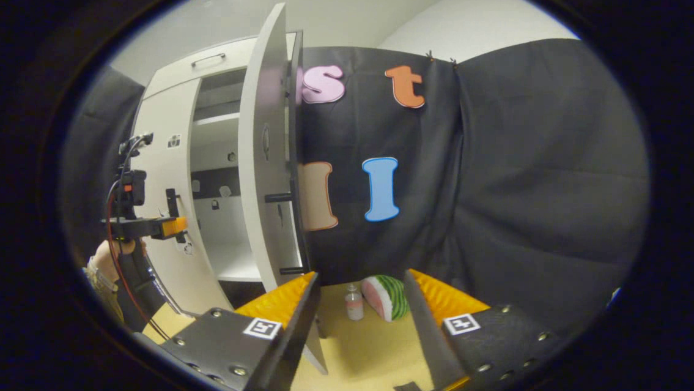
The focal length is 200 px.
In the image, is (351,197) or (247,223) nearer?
(247,223)

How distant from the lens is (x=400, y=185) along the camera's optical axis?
31.53 inches

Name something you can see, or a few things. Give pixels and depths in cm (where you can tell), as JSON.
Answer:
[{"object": "small bottle", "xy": [351, 303], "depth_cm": 61.8}, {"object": "pale wooden floor", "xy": [363, 347]}, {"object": "watermelon-slice toy", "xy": [384, 297], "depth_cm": 60.5}]

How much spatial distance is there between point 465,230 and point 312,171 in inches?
28.39

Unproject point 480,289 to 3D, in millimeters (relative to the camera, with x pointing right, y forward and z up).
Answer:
(595, 640, -492)

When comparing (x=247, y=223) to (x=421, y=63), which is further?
(x=421, y=63)

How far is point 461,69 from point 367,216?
0.99 meters

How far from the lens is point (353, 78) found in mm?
705

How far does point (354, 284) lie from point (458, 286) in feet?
1.83

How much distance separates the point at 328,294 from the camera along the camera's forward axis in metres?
0.81

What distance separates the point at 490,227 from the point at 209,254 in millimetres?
1099

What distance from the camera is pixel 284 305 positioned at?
9.4 centimetres

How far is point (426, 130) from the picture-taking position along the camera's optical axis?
0.76 metres

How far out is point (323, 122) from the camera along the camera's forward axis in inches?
28.10

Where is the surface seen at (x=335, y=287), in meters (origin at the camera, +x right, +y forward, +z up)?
(-0.059, 0.858, -0.505)

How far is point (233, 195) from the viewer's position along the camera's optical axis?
64.0 cm

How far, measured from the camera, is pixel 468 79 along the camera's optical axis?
66.3 cm

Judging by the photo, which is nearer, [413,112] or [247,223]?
[247,223]
